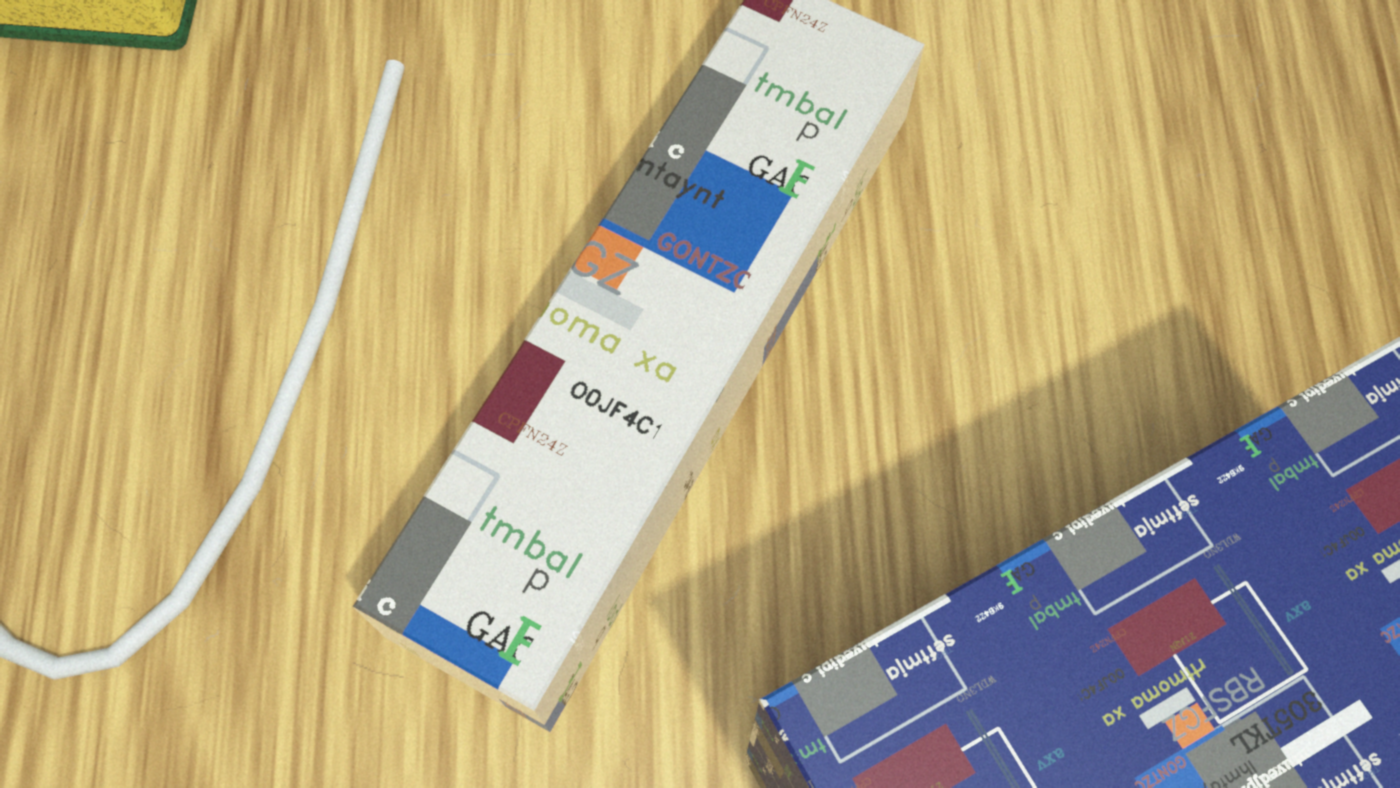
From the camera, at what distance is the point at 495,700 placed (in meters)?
0.33

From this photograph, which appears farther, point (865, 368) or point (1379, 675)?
point (865, 368)

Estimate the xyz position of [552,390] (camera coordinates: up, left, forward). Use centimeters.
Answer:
(0.1, 3.3, 32.4)

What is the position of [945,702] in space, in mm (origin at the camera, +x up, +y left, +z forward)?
(-52, -41, 245)

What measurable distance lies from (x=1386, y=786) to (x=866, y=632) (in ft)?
0.41

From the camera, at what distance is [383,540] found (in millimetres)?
349

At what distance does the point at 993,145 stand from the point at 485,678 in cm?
19.5

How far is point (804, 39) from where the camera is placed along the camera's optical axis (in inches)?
14.02

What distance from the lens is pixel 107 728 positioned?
33.3cm

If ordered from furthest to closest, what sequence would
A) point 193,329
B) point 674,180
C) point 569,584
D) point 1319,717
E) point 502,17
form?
point 502,17 → point 193,329 → point 674,180 → point 569,584 → point 1319,717

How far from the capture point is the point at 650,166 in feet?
1.13

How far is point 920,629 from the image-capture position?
249 mm

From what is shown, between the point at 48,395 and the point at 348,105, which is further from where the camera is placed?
the point at 348,105

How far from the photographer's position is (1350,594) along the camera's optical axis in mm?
251

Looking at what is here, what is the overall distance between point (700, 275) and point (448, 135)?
96 millimetres

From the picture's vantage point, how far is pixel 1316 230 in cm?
37.8

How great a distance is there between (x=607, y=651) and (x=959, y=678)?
11.4 centimetres

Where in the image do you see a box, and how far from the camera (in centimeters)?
(643, 356), 32.7 centimeters
